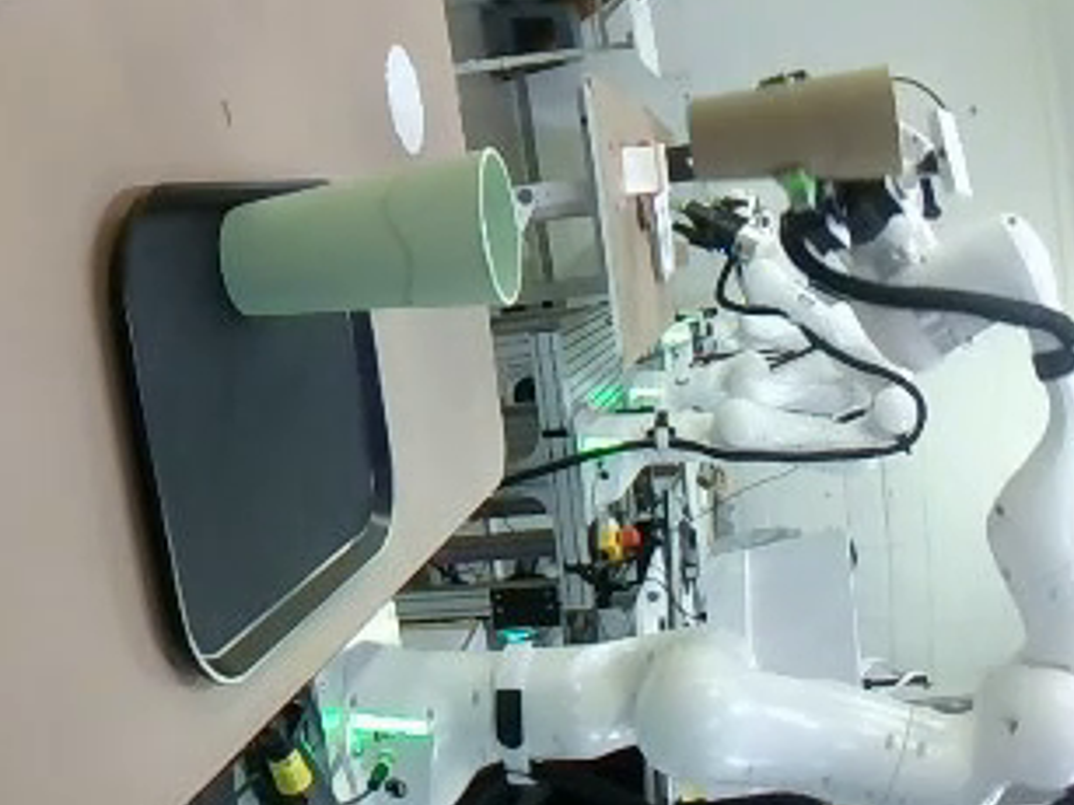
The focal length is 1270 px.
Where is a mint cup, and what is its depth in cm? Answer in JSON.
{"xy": [425, 232], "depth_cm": 65.3}
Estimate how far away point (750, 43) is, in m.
5.459
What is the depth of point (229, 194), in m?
0.696
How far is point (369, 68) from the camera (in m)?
1.001
